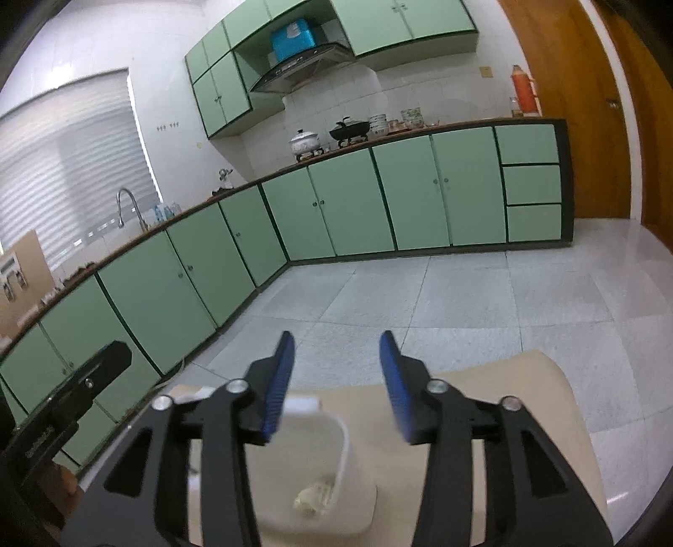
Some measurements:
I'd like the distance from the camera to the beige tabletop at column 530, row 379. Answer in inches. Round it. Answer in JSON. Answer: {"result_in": 8}
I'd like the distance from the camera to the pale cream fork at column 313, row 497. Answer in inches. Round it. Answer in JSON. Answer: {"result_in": 6}
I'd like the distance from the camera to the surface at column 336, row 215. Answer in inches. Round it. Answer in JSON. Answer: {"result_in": 68}
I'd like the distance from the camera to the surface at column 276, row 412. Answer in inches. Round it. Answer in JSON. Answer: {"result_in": 3}
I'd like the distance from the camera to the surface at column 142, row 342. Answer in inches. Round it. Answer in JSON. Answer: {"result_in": 42}
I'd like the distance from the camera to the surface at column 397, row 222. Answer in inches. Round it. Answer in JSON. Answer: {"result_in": 62}
